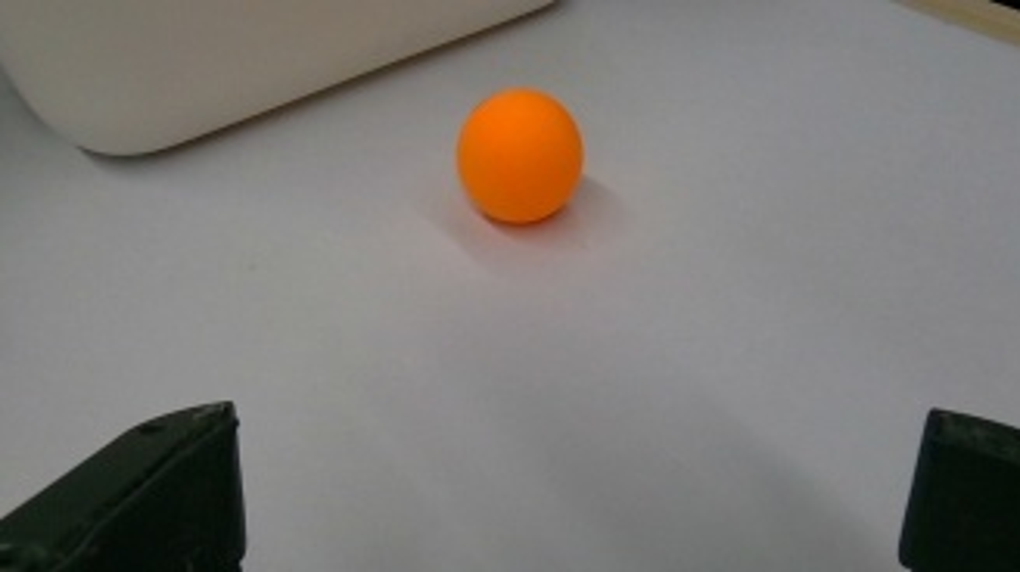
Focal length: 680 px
Input: To grasp the ball seen at (517, 156), what opening width is needed? Tell me briefly.
Output: The ball seen at (517, 156): about 1.5 inches.
Input: Which one is more distant from the lens: the ball seen at (517, 156) or the bin seen at (234, 63)? Answer in a sentence.
Output: The bin is the more distant one.
Input: How far is the bin seen at (234, 63) from the ball seen at (517, 156)? Tell me briefly.
Output: About 4.6 inches.
